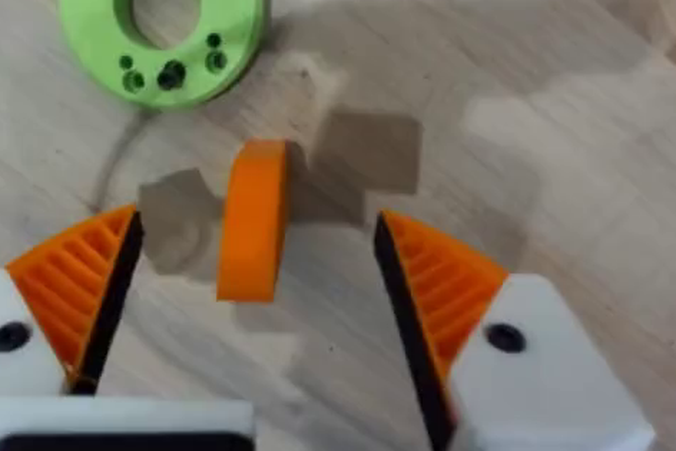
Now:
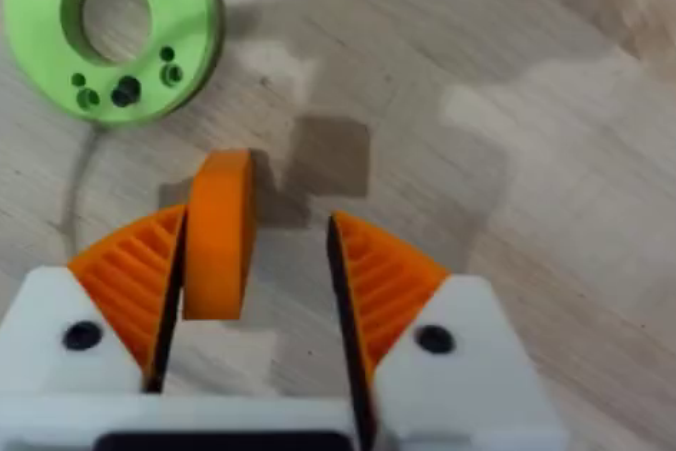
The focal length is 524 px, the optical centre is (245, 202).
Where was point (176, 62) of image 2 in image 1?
[222, 49]
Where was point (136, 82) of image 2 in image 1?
[182, 67]
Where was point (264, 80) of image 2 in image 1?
[304, 72]
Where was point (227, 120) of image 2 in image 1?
[265, 111]
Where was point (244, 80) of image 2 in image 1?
[285, 71]
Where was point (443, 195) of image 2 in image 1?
[476, 196]
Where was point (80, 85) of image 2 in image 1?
[127, 67]
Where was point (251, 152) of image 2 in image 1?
[287, 144]
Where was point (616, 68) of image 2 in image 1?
[659, 77]
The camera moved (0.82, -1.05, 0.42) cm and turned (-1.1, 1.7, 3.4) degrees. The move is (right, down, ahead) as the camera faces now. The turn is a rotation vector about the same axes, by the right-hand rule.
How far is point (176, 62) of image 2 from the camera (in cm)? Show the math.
In image 1: (222, 49)
Lens distortion: small
With the camera's turn undone = (222, 49) rotated by (1.1, -1.7, -3.4) degrees = (197, 40)
Disparity in y = 40 - 62 = -22 px
Pixels from centre = 40 - 202 = -162 px
Depth = (focal length · move down - pixels from centre · move ahead) / disparity = (524 · (-1.05) - (-162) · 0.42) / (-22) = (-550.2 - (-68.04)) / (-22) = -482.16 / (-22) = 21.9 cm
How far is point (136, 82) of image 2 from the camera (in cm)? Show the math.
In image 1: (182, 67)
Lens distortion: small
With the camera's turn undone = (182, 67) rotated by (1.1, -1.7, -3.4) degrees = (158, 60)
Disparity in x = 158 - 136 = 22 px
Pixels from centre = 158 - 245 = -87 px
Depth = (focal length · move right - pixels from centre · move ahead) / disparity = (524 · 0.82 - (-87) · 0.42) / 22 = (429.68 - (-36.54)) / 22 = 466.22 / 22 = 21.2 cm
